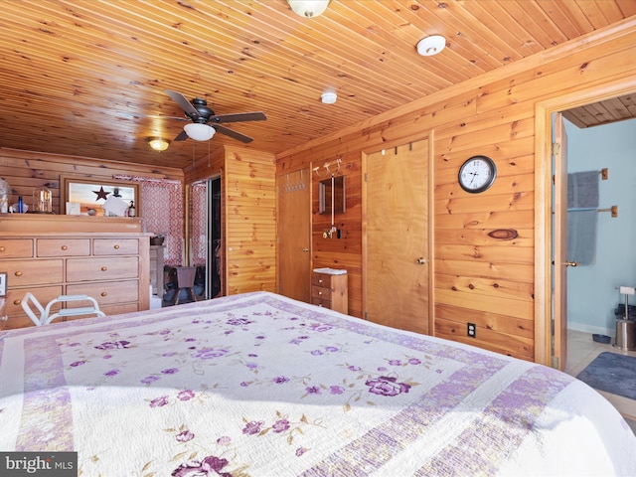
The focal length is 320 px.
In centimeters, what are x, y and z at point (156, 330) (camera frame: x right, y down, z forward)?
(-75, 43, 149)

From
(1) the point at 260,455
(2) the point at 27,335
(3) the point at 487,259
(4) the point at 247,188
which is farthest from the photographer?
(4) the point at 247,188

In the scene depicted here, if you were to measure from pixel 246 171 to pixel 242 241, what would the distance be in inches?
40.7

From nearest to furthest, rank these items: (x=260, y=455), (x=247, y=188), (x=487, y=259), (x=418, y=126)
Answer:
(x=260, y=455) < (x=487, y=259) < (x=418, y=126) < (x=247, y=188)

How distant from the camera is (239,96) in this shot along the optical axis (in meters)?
2.91

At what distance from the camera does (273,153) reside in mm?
4930

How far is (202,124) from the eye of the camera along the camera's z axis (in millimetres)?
2672

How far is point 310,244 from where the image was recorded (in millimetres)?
4367

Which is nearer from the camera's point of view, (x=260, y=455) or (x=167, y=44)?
(x=260, y=455)

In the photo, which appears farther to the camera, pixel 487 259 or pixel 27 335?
pixel 487 259

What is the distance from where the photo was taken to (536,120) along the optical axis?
2258 millimetres

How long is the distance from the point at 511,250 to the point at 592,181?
213cm

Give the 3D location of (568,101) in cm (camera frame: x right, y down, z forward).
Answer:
(167, -91, 213)

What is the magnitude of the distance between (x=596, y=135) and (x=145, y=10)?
14.9ft

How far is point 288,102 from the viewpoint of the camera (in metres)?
3.07

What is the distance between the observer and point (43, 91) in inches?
110

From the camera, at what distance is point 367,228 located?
3.54 metres

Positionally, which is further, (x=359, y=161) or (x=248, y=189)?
(x=248, y=189)

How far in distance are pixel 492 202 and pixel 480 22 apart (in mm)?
1226

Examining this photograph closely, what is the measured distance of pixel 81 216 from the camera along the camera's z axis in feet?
9.80

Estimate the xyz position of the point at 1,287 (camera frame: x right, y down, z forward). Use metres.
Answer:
(-2.14, 0.33, 2.16)

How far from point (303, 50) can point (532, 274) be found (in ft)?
7.36

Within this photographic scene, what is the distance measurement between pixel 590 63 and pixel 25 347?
335 centimetres
